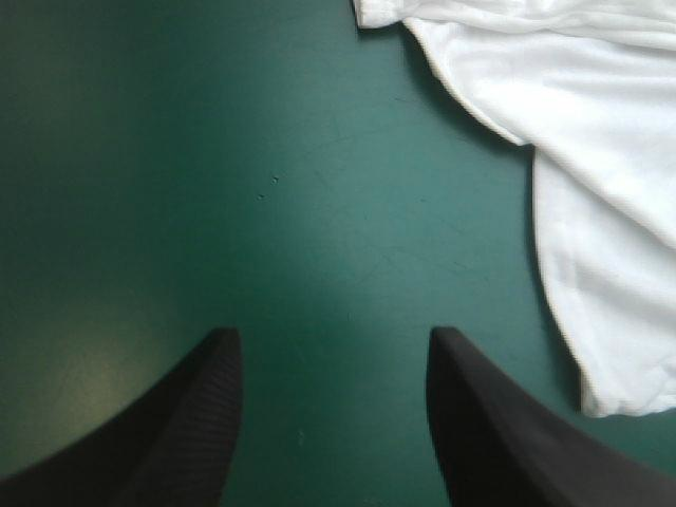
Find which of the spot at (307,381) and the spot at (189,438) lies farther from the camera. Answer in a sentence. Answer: Of the spot at (307,381) and the spot at (189,438), the more remote from the camera is the spot at (307,381).
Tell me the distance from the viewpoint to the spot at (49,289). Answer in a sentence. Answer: In this image, the depth of the spot at (49,289) is roughly 29.7 cm.
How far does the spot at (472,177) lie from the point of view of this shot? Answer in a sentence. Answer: The z-distance from the camera to the spot at (472,177) is 31.2 cm.
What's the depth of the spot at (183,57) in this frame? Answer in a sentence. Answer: The picture puts the spot at (183,57) at a depth of 31.7 cm.
